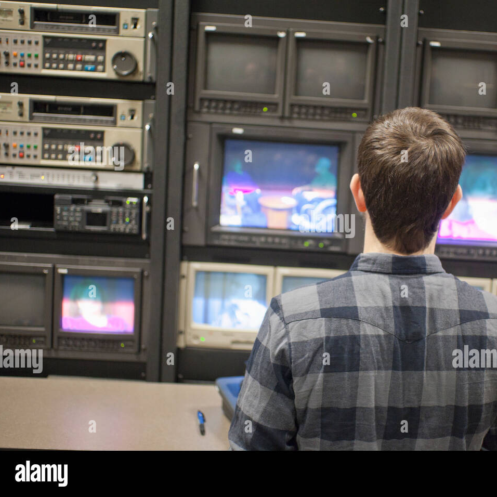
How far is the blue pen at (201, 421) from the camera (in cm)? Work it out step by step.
Edge pixels: (200, 410), (203, 435)
Physical size across the line of sight ≈ 7.1 cm
Apparent size = sqrt((203 - 200)^2 + (435 - 410)^2) = 25 px
Focal length ≈ 540 px
Distance from the camera = focal length * physical size / apparent size = 540 * 7.1 / 25 = 153.4 cm
